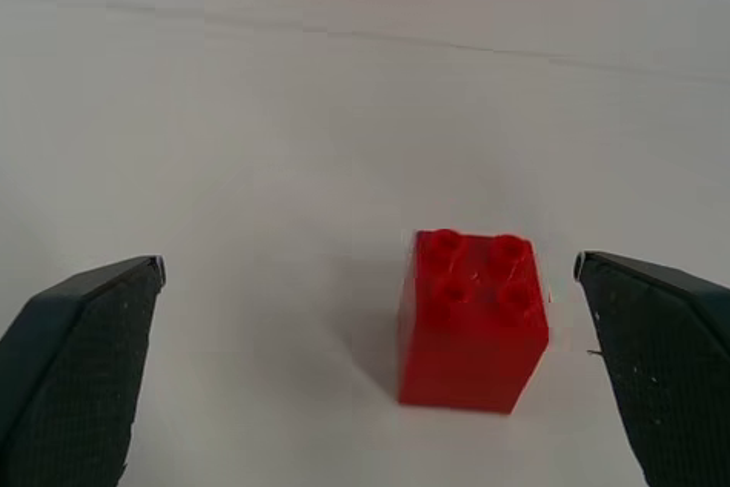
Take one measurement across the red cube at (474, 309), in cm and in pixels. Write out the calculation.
Actual span ~ 4.7 cm
Opposite edges: (466, 408), (481, 236)
Span in pixels = sqrt((481 - 466)**2 + (408 - 236)**2) = 173 px
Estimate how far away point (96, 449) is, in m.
0.074
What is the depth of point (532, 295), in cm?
14.5
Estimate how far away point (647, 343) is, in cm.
8.2
